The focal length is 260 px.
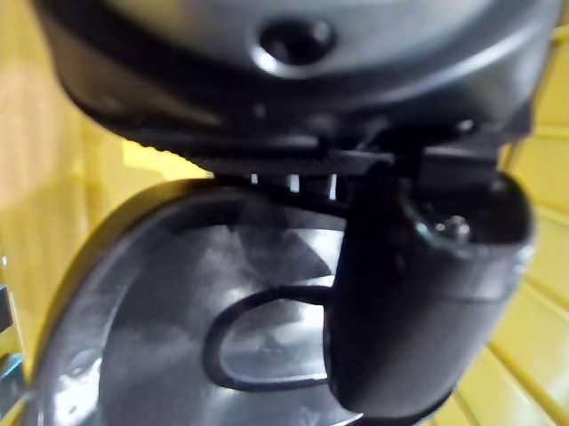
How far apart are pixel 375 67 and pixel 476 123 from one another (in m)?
0.023

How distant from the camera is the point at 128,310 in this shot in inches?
2.98

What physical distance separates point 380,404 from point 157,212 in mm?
74

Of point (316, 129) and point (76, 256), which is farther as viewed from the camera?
point (76, 256)

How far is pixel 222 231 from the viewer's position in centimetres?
7.6

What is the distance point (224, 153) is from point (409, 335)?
5.5 cm

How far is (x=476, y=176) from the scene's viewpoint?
0.168 feet

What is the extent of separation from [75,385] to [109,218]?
0.046 m

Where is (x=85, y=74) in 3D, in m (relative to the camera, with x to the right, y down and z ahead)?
(-0.038, -0.027, 0.047)

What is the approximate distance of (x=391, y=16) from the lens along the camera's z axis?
0.130 feet

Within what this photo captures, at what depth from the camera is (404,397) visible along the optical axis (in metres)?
0.064

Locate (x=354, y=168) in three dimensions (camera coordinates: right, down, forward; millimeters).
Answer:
(13, -13, 58)

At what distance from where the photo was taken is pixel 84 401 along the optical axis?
74mm

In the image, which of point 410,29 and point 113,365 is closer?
point 410,29

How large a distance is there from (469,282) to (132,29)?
0.071 meters

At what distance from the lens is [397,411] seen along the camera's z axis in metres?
0.068

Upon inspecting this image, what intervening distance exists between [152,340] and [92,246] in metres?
0.034

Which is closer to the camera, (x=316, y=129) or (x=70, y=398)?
(x=316, y=129)

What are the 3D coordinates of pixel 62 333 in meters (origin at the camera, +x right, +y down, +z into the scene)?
(-0.058, 0.026, 0.065)

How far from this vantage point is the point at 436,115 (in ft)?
0.159

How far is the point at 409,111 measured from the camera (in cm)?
4.7
